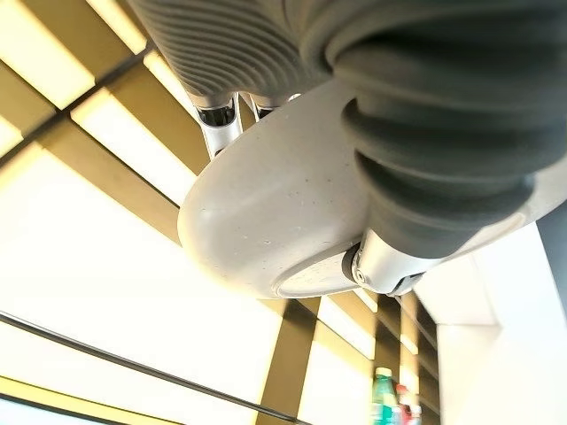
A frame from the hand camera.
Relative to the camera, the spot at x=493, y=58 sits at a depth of 4.1 cm.
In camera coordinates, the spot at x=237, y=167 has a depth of 9.3 cm.
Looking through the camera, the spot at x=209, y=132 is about 13.5 cm away.
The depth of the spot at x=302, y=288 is 15.2 cm.
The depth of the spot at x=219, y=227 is 10.4 cm.
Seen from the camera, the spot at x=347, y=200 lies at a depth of 8.6 cm.
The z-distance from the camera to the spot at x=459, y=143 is 4.9 cm.
